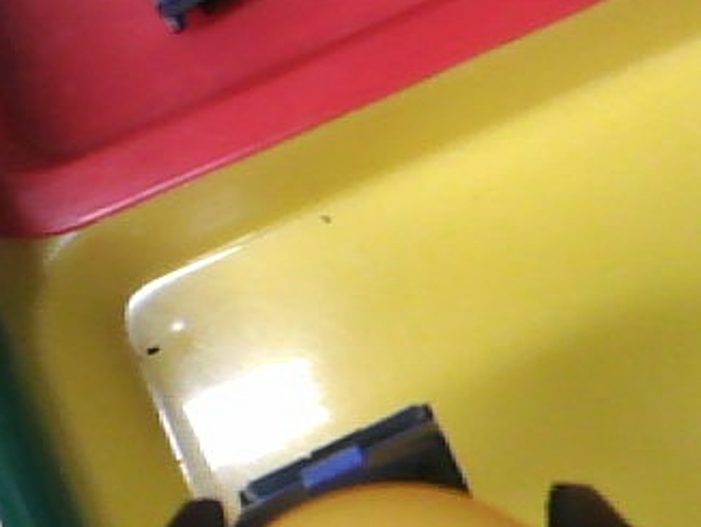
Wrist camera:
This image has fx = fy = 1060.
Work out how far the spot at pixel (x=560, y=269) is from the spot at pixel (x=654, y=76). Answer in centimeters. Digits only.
5.3
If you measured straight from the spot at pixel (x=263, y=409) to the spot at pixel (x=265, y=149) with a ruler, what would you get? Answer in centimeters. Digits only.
6.2
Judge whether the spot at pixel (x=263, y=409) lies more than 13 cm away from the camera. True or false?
true
